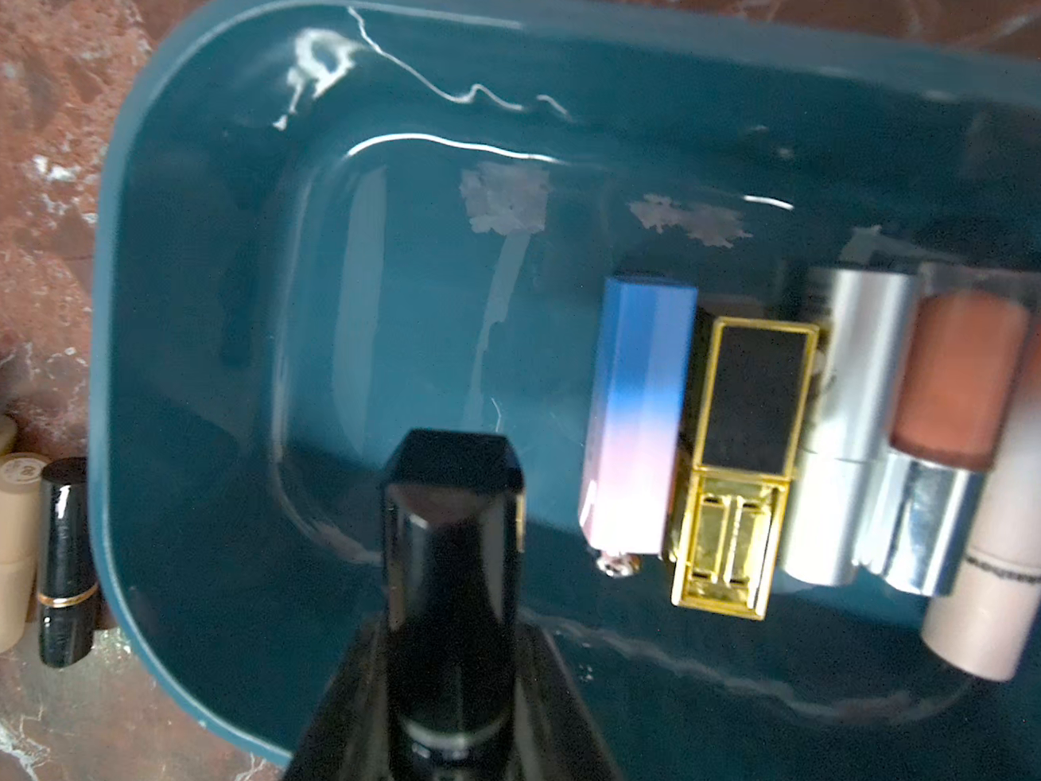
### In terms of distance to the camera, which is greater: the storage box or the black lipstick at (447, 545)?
The storage box.

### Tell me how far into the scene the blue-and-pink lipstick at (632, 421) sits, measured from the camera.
6 inches.

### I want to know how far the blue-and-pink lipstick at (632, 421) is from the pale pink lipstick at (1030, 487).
4 inches.

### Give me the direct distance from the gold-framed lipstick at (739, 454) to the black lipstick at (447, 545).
4 inches.

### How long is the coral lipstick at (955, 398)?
3 inches.

